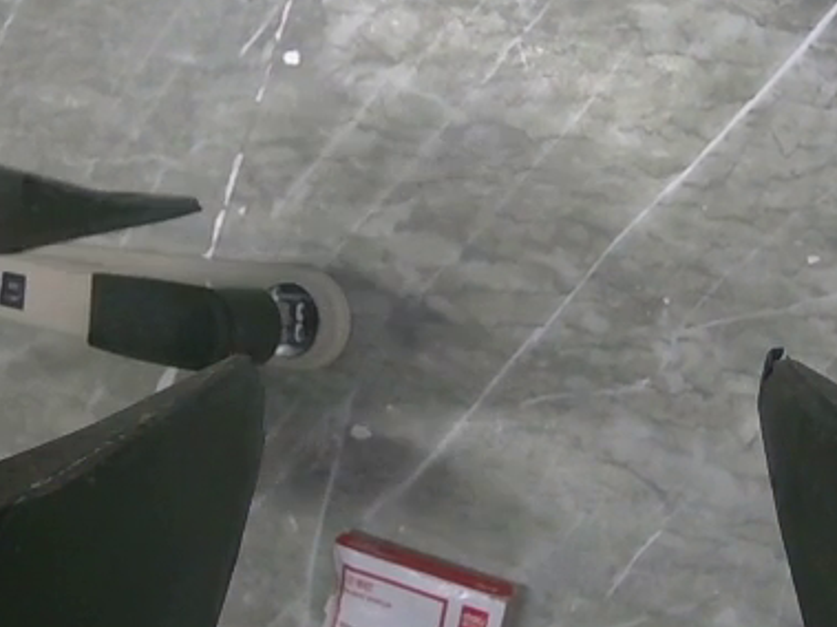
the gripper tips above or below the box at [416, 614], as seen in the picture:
Above.
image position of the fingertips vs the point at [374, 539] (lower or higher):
Higher.
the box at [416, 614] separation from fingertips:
190 millimetres.
